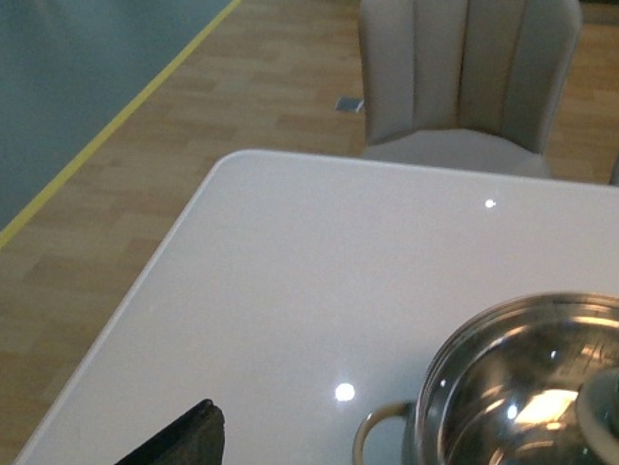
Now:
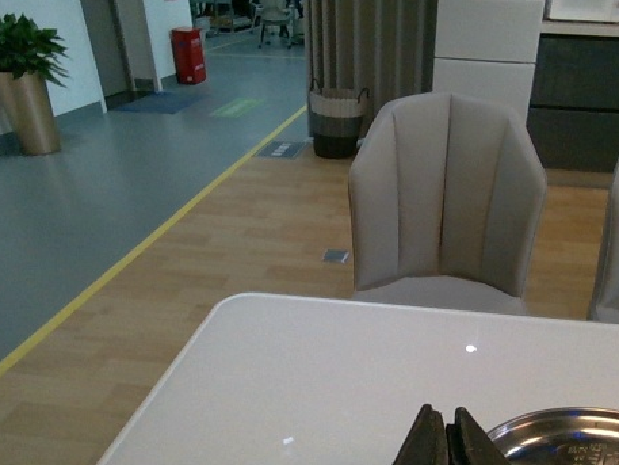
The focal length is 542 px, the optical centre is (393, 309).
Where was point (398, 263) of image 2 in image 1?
[413, 115]
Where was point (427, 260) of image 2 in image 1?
[444, 113]
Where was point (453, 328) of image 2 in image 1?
[462, 194]
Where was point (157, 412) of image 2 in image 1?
[161, 279]
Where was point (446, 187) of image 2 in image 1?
[468, 28]
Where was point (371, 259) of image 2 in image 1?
[384, 111]
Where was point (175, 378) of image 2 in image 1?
[177, 244]
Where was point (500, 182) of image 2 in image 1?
[528, 22]
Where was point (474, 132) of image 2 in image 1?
out of view
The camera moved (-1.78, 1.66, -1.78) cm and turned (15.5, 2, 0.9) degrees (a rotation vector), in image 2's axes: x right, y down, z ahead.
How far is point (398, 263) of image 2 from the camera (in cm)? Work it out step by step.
Match in image 1: (413, 115)
Lens distortion: small
Without the rotation = (413, 115) rotated by (-15.5, -2, -0.9) degrees = (392, 269)
Disparity in x = 392 - 398 = -6 px, too small to triangulate
Depth: about 148.8 cm
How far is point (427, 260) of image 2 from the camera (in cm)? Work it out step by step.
Match in image 1: (444, 113)
Lens distortion: small
Without the rotation = (444, 113) rotated by (-15.5, -2, -0.9) degrees = (421, 267)
Disparity in y = 267 - 260 = 7 px, too small to triangulate
Depth: about 150.1 cm
